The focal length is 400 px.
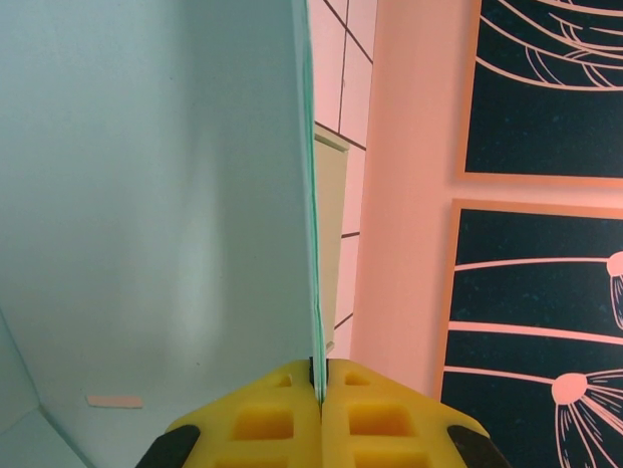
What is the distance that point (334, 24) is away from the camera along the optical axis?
348 mm

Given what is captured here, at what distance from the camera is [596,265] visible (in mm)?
424

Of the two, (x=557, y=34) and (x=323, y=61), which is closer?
(x=323, y=61)

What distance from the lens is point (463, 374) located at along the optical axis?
1.575ft

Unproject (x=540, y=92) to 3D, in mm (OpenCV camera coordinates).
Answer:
(253, -156, 436)

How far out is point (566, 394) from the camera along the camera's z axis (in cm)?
44.0

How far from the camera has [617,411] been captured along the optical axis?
16.67 inches

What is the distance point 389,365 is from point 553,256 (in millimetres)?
234

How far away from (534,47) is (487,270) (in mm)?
254

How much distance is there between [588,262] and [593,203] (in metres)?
0.06

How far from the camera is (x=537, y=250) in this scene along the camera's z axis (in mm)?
444

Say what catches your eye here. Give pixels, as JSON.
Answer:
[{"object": "paper box", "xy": [152, 195]}, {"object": "green box", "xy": [213, 225]}]

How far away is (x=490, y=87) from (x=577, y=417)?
0.39 m

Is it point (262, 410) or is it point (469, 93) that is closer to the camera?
point (262, 410)

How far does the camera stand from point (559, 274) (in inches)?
17.23

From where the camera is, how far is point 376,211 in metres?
0.51

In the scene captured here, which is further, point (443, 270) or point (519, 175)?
point (443, 270)

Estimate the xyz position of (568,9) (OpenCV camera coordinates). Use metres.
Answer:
(0.275, -0.240, 0.423)
